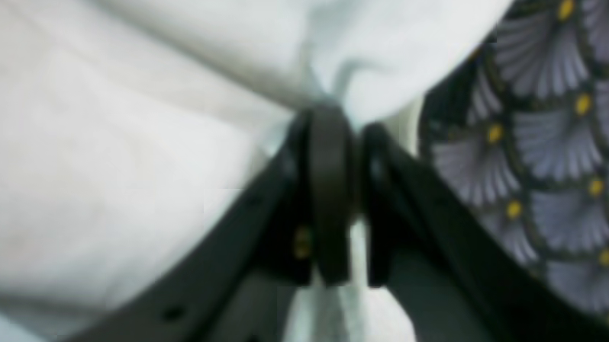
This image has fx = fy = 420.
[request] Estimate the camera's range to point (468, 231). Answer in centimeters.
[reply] 7.3 centimeters
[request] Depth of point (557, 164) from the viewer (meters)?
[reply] 0.132 meters
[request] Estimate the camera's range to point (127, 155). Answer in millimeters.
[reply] 114 millimeters
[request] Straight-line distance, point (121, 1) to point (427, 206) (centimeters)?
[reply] 8.5 centimeters
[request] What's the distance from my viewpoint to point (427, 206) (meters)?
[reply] 0.079 meters
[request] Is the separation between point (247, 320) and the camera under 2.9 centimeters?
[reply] no
